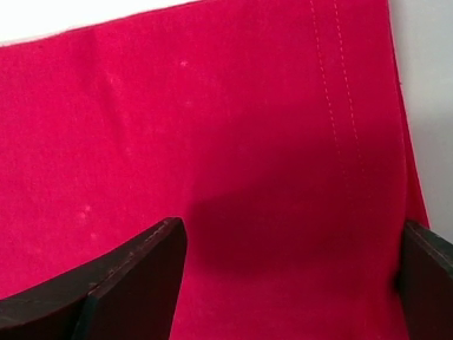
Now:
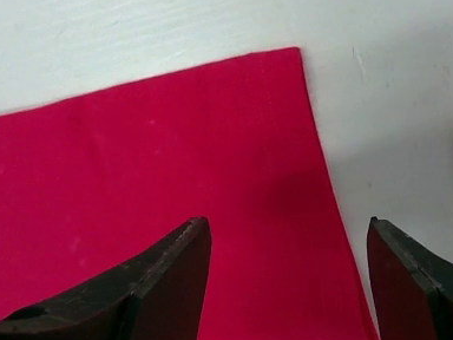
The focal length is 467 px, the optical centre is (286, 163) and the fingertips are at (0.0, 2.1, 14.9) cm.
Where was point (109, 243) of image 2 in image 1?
[125, 216]
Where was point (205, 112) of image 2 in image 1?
[253, 54]
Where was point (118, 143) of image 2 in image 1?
[139, 90]
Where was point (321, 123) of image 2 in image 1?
[410, 78]
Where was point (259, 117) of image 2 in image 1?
[324, 64]
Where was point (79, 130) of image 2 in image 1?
[90, 70]
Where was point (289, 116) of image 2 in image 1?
[366, 65]
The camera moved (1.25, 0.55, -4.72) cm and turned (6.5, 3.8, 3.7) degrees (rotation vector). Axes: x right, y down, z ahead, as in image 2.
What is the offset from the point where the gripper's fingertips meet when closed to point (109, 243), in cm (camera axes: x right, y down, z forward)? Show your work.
In image 1: (125, 216)
Lens distortion: small
Without the rotation = (125, 216) rotated by (-6.5, -3.8, -3.7) degrees = (91, 285)
Parallax in y = 285 - 243 = 42 px
Pixels from centre = 285 - 163 = 122 px
Depth = (focal length · move down - pixels from centre · move ahead) / parallax = (467 · 0.55 - 122 · (-4.72)) / 42 = (256.85 - (-575.84)) / 42 = 832.69 / 42 = 19.8 cm
Right of the camera = (x - centre x) · depth / focal length = (109 - 286) · 19.8 / 467 = -7.5 cm
Down from the camera = (y - centre y) · depth / focal length = (243 - 163) · 19.8 / 467 = 3.4 cm
From the fingertips = (right, down, depth) - fingertips = (-7.5, 3.4, 19.8) - (0.0, 2.1, 14.9) = (-7.5, 1.3, 4.9) cm
Between the fingers? no
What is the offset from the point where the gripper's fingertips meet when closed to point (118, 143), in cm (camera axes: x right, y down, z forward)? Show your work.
In image 1: (139, 90)
Lens distortion: small
Without the rotation = (139, 90) rotated by (-6.5, -3.8, -3.7) degrees = (103, 153)
Parallax in x = 103 - 118 = -15 px
Pixels from centre = 103 - 286 = -183 px
Depth = (focal length · move right - pixels from centre · move ahead) / parallax = (467 · 1.25 - (-183) · (-4.72)) / (-15) = (583.75 - 863.76) / (-15) = -280.01 / (-15) = 18.7 cm
Right of the camera = (x - centre x) · depth / focal length = (118 - 286) · 18.7 / 467 = -6.7 cm
Down from the camera = (y - centre y) · depth / focal length = (143 - 163) · 18.7 / 467 = -0.8 cm
From the fingertips = (right, down, depth) - fingertips = (-6.7, -0.8, 18.7) - (0.0, 2.1, 14.9) = (-6.7, -2.9, 3.8) cm
Between the fingers? no
